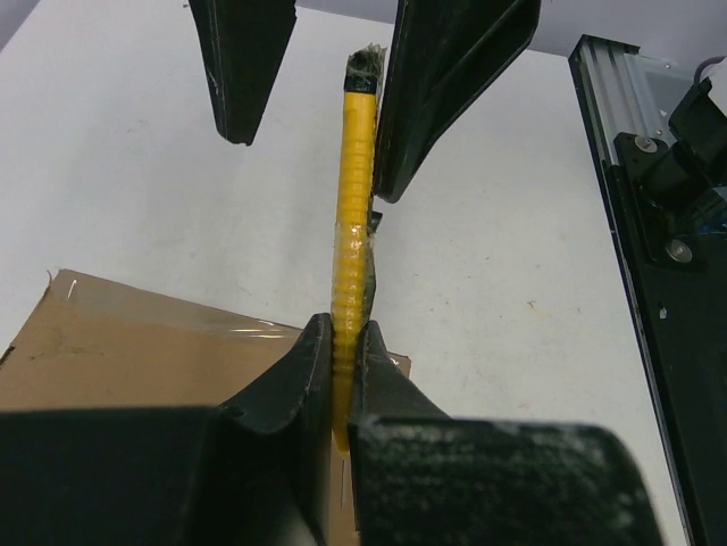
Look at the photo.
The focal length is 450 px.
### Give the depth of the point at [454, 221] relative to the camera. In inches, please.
Somewhere near 18.4 in.

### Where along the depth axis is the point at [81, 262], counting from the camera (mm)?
I'd say 386 mm.

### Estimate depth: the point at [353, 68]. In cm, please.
Estimated at 13.2 cm.

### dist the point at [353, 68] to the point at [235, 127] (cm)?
I'd say 5.0 cm.

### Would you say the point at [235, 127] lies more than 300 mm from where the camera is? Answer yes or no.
No.

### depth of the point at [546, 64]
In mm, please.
Approximately 636 mm.

